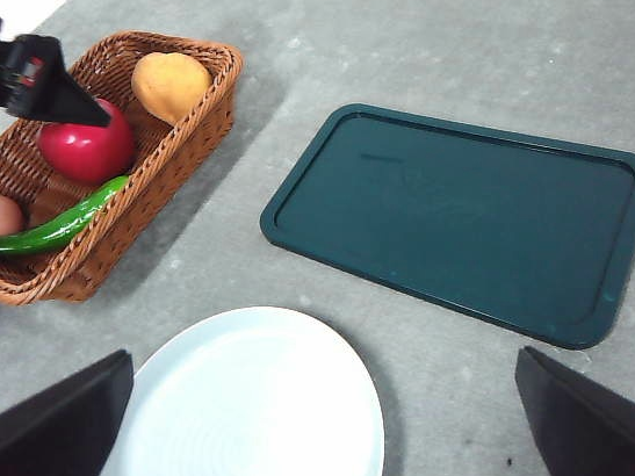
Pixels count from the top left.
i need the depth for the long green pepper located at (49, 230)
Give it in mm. Somewhere near 444 mm.
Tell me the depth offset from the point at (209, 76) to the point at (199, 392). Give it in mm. Around -137 mm, I think.
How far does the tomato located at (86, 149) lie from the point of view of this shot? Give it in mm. I'd estimate 468 mm.
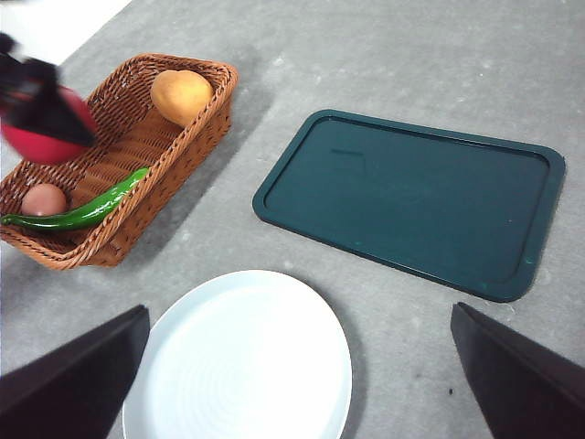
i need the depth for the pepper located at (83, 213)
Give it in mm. Somewhere near 440 mm.
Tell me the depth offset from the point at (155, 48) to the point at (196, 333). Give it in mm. Around -326 mm, I think.
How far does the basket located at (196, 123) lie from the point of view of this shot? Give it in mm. I'd estimate 440 mm.
